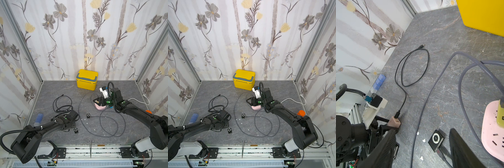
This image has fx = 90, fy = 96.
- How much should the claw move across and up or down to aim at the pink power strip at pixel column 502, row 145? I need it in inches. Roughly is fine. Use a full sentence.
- The in-plane displacement between the gripper axis and the pink power strip at pixel column 502, row 145 amounts to 6 inches to the right and 3 inches down.
